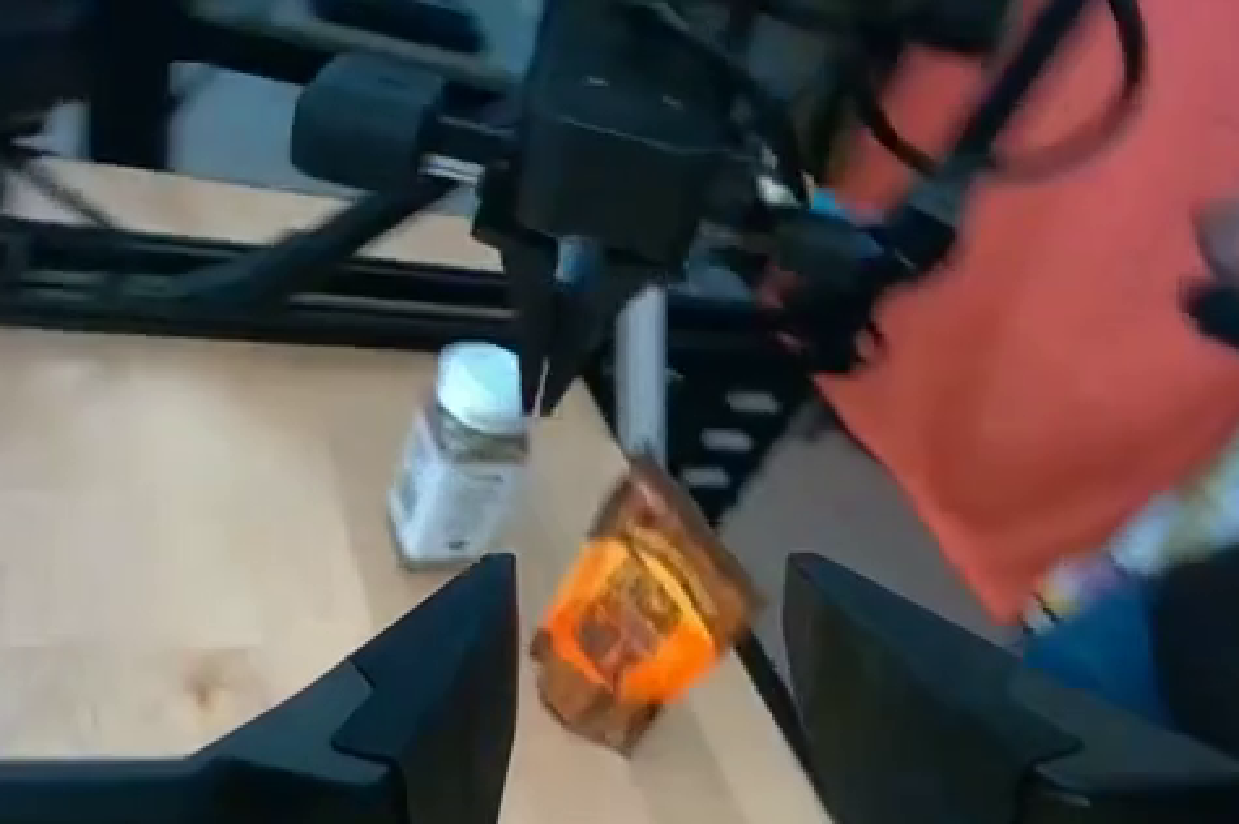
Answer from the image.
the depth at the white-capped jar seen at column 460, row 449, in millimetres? About 357 millimetres from the camera.
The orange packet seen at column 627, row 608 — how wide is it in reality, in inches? I'd say 2.8 inches.
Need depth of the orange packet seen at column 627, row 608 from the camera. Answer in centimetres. The depth is 34.4 centimetres.
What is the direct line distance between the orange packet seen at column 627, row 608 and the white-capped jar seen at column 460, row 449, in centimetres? approx 9.6 centimetres
